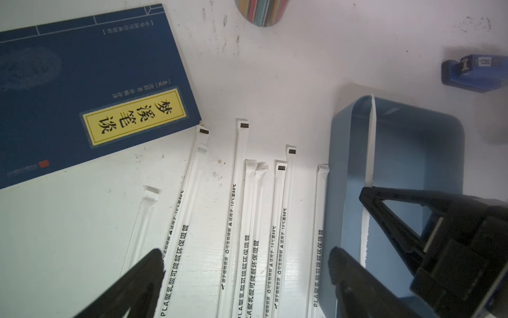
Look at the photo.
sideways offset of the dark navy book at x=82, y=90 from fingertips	Left by 16.4 centimeters.
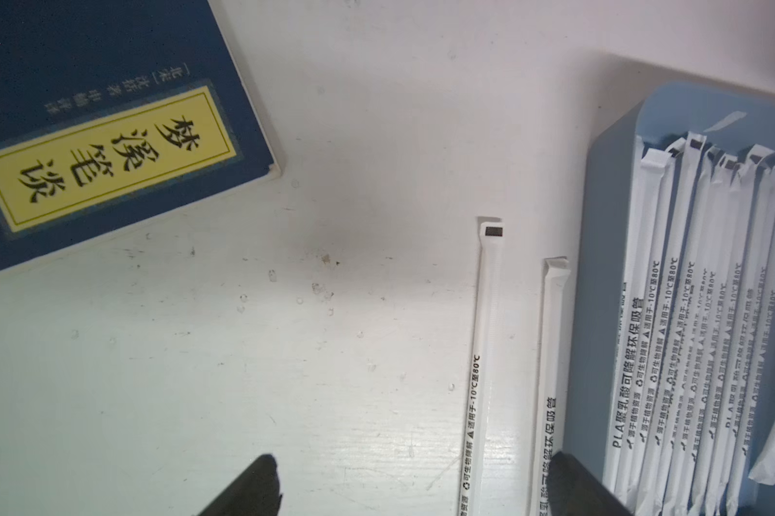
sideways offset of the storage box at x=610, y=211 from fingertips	Right by 10.1 centimeters.
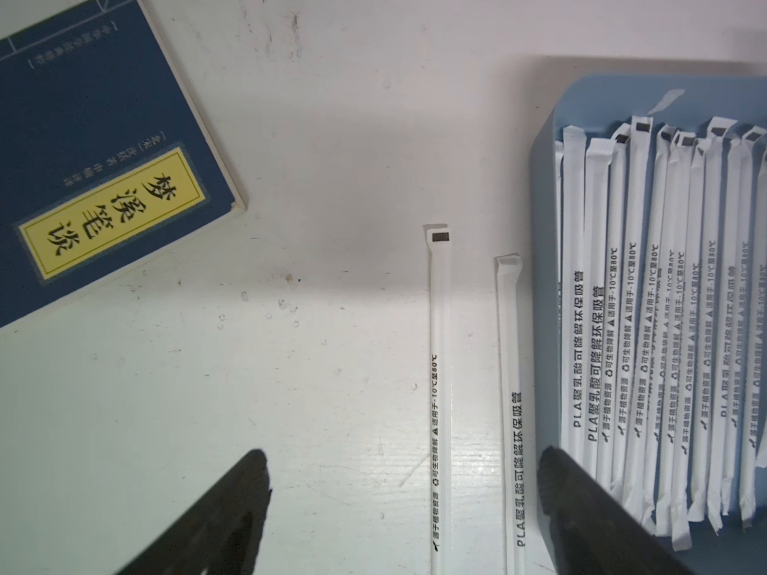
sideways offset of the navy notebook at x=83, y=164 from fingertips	Left by 17.7 centimeters.
